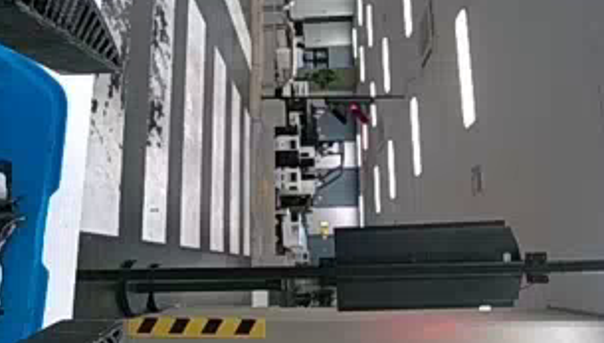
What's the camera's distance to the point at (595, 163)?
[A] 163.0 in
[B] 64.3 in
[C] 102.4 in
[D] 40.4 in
C
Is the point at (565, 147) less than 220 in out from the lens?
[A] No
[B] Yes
B
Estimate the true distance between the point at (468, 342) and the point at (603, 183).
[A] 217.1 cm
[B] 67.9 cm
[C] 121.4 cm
C
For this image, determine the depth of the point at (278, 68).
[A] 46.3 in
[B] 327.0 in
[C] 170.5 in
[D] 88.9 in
B
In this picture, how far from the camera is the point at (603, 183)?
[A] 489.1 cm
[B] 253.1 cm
B
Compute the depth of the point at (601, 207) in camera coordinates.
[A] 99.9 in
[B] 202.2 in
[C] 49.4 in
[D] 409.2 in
A
